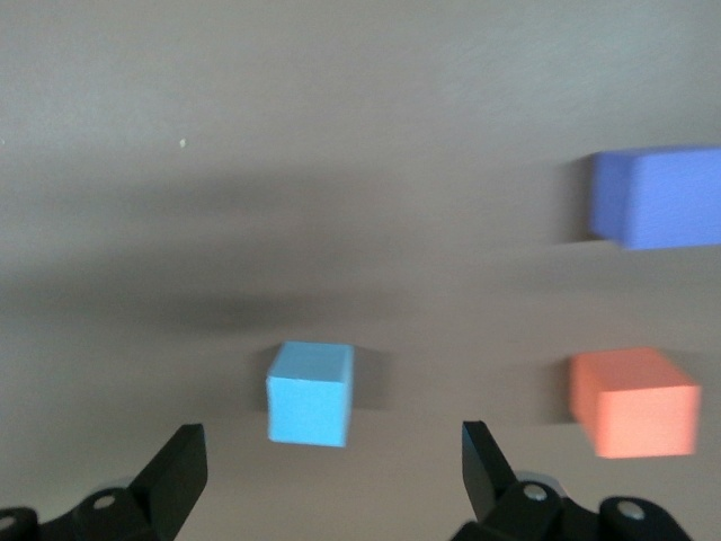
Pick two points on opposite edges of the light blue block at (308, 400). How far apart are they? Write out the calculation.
Actual span ≈ 8.2 cm
Endpoints: (307, 444), (311, 343)
Span in pixels = √((311 − 307)² + (444 − 343)²) = 101 px
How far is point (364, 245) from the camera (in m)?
0.355
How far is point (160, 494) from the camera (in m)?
0.116
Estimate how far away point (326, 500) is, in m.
0.440
